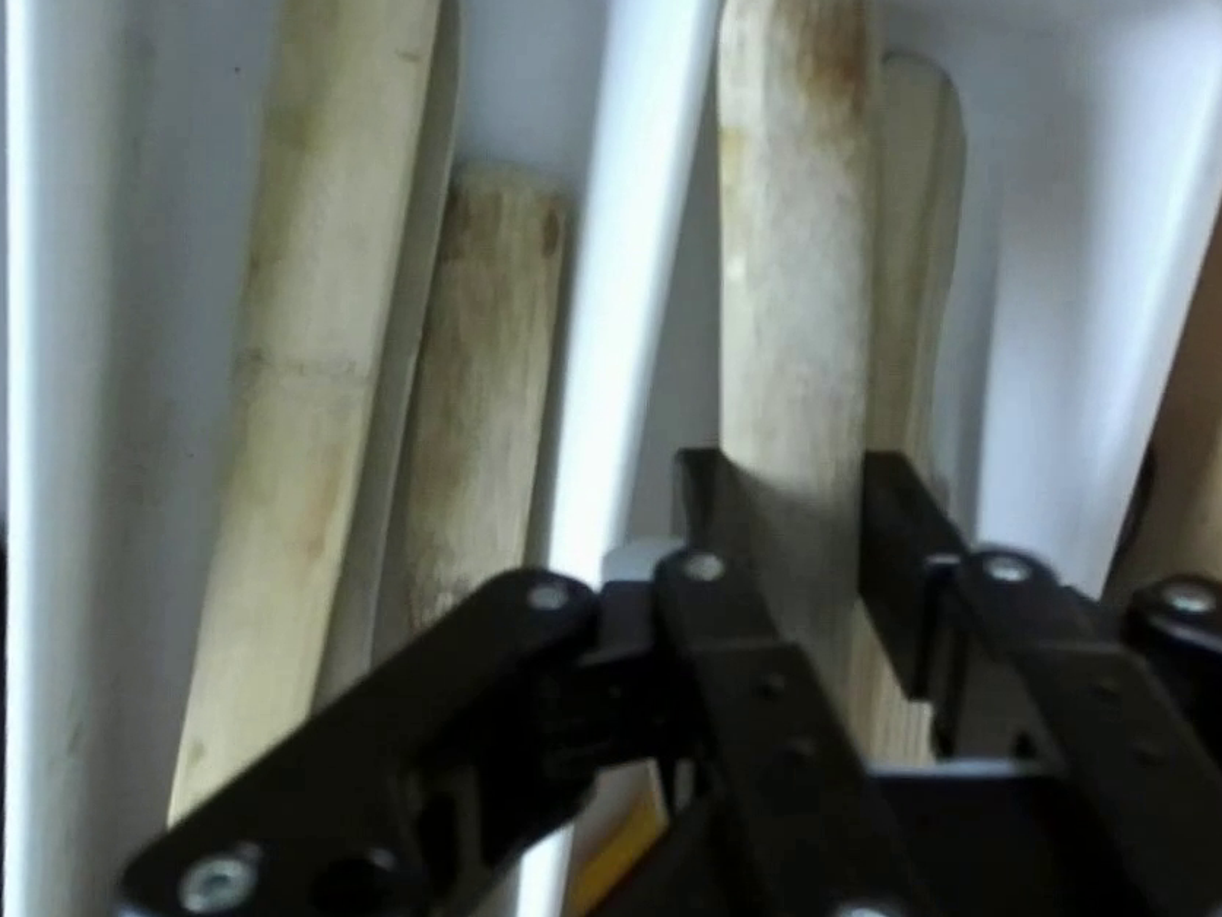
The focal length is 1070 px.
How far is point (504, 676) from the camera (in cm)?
10.6
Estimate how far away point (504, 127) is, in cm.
19.5
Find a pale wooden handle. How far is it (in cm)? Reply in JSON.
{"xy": [361, 2], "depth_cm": 16.9}
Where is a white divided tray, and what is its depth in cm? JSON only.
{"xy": [1088, 21], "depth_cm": 18.7}
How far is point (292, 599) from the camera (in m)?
0.184
